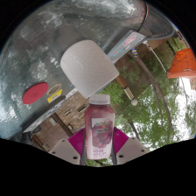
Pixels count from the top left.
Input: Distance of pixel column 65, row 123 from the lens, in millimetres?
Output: Roughly 3467mm from the viewpoint.
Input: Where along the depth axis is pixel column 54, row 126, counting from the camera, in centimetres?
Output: Around 338.4cm.
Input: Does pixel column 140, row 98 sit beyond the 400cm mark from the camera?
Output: no
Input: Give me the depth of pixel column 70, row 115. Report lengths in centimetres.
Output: 341.6cm or so.
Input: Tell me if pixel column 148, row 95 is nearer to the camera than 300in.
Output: yes
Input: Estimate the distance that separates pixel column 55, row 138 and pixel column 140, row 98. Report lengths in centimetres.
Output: Close to 500.7cm.
